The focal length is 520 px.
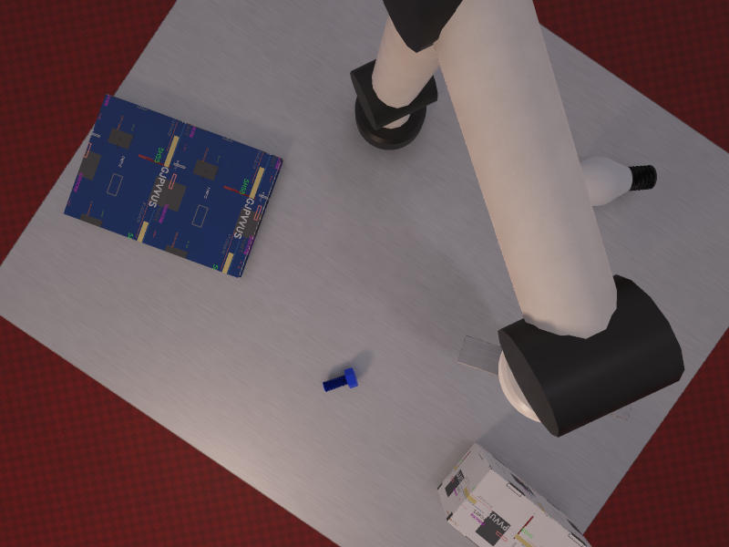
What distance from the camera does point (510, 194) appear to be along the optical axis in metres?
0.223

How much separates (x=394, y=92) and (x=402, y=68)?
0.068 meters

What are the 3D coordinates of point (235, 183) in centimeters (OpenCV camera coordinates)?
(-13.9, -9.7, 56.7)

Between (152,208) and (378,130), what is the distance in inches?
10.11

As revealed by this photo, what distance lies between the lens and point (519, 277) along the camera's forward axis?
238mm

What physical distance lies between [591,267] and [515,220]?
0.127 feet

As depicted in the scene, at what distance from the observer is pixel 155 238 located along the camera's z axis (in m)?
0.568

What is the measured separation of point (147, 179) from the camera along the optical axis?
0.567m

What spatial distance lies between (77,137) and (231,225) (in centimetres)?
88.0

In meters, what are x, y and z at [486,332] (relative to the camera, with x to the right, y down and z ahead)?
(0.135, 0.065, 0.582)

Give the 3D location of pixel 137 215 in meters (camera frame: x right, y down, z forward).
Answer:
(-0.246, -0.063, 0.568)

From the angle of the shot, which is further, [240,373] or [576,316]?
[240,373]

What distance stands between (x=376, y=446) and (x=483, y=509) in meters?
0.132

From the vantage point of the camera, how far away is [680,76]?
3.967ft

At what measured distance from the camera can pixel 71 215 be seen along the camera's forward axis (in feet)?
1.865

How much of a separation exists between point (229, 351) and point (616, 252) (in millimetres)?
442

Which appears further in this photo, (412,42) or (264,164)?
(264,164)

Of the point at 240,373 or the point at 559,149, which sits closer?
the point at 559,149

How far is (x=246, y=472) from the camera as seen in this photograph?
587 mm

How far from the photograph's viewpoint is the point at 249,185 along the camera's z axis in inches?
22.30

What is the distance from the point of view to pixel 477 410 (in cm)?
58.4
